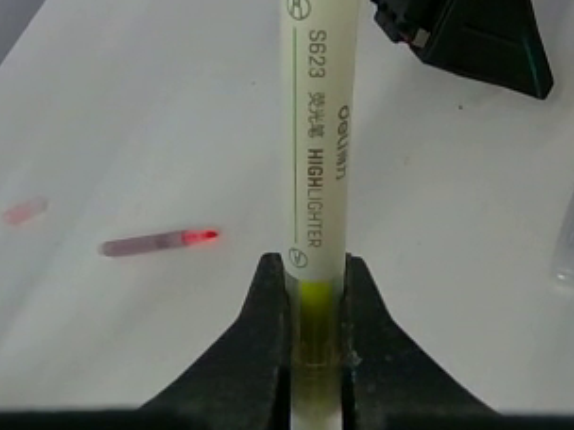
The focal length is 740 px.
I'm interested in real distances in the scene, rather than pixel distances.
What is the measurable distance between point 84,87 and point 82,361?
27.1 centimetres

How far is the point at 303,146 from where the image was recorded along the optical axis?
100mm

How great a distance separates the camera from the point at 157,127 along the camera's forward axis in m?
0.608

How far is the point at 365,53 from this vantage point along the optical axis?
0.523m

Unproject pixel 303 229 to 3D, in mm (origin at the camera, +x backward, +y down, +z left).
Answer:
(-108, 2, -2)

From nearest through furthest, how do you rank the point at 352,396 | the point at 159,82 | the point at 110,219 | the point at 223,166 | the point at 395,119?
1. the point at 352,396
2. the point at 395,119
3. the point at 223,166
4. the point at 110,219
5. the point at 159,82

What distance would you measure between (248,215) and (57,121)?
10.52 inches

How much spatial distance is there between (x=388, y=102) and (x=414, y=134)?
36 millimetres

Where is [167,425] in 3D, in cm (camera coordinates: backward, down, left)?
(-3.9, 1.1, 0.6)

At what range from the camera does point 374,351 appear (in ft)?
0.317

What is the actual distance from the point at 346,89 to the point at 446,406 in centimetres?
4.2

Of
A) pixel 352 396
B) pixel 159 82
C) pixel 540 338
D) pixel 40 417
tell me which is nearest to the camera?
pixel 40 417

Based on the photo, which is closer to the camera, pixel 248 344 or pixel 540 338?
pixel 248 344

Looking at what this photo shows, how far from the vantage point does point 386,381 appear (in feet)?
0.284

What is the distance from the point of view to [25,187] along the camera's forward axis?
26.16 inches

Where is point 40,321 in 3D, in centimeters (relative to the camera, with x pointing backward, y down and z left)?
(-57.8, 8.1, 18.7)

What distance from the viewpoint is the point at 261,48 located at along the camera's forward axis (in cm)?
58.4

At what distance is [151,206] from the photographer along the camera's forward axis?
0.569 m

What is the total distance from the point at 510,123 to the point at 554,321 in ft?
0.414

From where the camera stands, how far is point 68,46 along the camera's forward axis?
2.409 feet

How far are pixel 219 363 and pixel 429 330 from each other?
0.327 meters

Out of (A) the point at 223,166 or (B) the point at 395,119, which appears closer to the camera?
(B) the point at 395,119

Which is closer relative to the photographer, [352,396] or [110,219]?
[352,396]
